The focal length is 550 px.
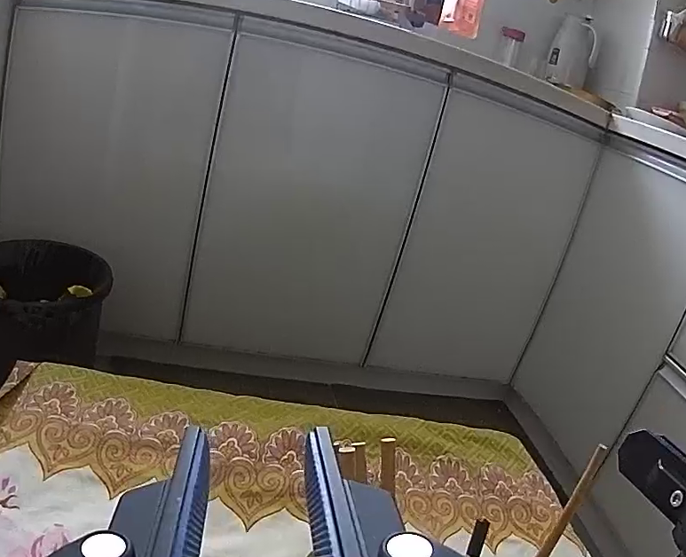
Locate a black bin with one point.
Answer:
(34,300)

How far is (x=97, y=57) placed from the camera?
0.816 m

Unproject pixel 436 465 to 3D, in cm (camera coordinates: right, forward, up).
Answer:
(10.7, 57.6, -20.3)

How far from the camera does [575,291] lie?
1.147 meters

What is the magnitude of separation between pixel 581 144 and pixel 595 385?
50.5 cm

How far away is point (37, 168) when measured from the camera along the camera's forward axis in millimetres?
864

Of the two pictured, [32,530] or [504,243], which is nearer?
[32,530]

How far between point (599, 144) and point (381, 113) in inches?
20.30

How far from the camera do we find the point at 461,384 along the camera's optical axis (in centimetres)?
129.3

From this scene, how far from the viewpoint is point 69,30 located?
0.784 metres

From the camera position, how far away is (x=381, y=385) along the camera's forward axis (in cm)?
123.7

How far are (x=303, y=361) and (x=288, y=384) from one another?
5.9 cm

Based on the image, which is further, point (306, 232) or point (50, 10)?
point (306, 232)

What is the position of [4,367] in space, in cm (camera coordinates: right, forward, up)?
(-49.5, 69.0, -12.8)

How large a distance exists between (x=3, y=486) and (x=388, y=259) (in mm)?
851

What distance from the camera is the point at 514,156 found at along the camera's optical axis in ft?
3.506

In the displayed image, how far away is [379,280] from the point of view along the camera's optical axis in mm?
1119

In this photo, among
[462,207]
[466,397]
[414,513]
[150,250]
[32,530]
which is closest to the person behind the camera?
[32,530]
